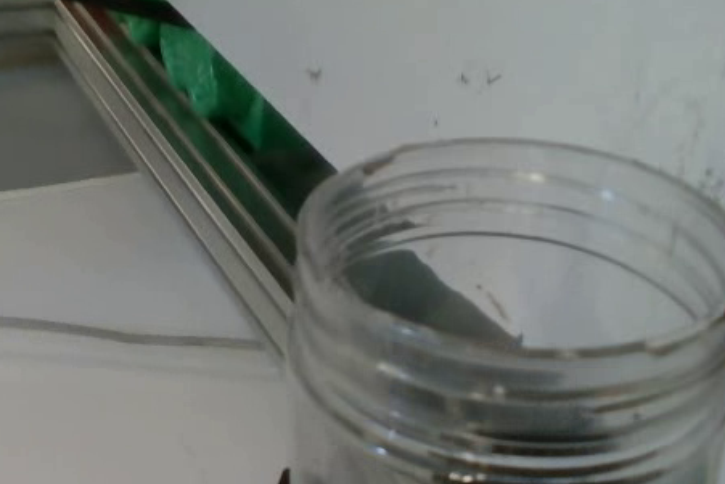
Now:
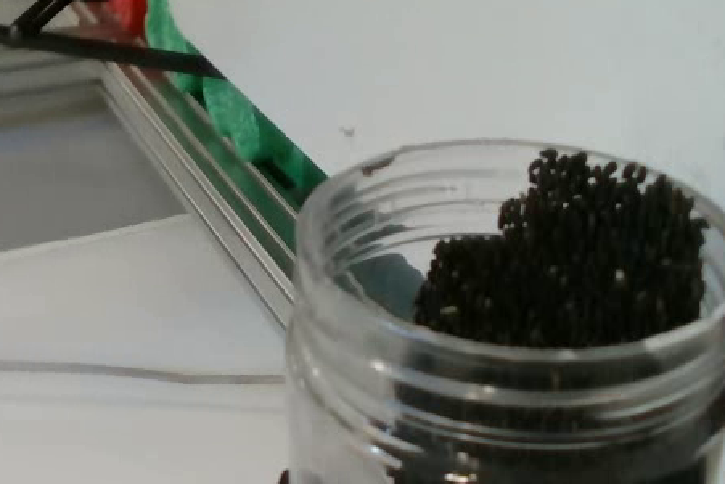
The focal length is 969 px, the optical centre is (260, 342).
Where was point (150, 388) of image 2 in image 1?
[94, 346]
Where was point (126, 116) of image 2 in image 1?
[78, 69]
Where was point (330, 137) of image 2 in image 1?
[296, 82]
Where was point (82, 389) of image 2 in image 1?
[22, 345]
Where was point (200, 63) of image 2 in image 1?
[160, 8]
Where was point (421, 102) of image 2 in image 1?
[397, 40]
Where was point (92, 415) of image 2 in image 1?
[31, 372]
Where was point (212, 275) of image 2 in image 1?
[164, 235]
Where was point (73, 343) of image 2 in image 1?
[13, 297]
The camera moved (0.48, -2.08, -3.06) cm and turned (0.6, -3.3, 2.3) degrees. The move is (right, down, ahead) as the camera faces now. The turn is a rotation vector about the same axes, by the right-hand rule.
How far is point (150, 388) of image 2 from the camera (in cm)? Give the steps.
Match in image 1: (94, 346)
Lens distortion: small
With the camera's turn undone = (94, 346) rotated by (-0.6, 3.3, -2.3) degrees = (151, 362)
Disparity in y = 362 − 388 = -26 px
Pixels from centre = 362 − 342 = 20 px
Depth = (focal length × move down − pixels from centre × move ahead) ÷ disparity = (969 × (-2.08) − 20 × (-3.06)) ÷ (-26) = (-2015.52 − (-61.2)) ÷ (-26) = -1954.32 ÷ (-26) = 75.2 cm
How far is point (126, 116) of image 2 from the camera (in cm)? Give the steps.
Match in image 1: (78, 69)
Lens distortion: small
With the camera's turn undone = (78, 69) rotated by (-0.6, 3.3, -2.3) degrees = (125, 89)
Disparity in y = 89 − 116 = -27 px
Pixels from centre = 89 − 342 = -253 px
Depth = (focal length × move down − pixels from centre × move ahead) ÷ disparity = (969 × (-2.08) − (-253) × (-3.06)) ÷ (-27) = (-2015.52 − 774.18) ÷ (-27) = -2789.7 ÷ (-27) = 103.3 cm
